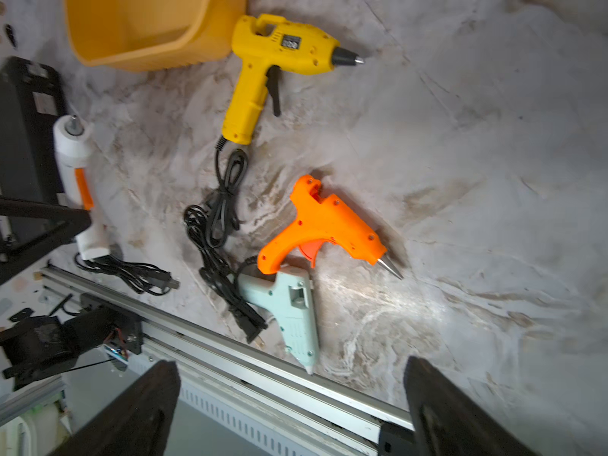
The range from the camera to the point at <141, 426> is seven centimetres.
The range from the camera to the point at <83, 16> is thirty-one centimetres.
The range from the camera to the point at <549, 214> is nineteen centimetres.
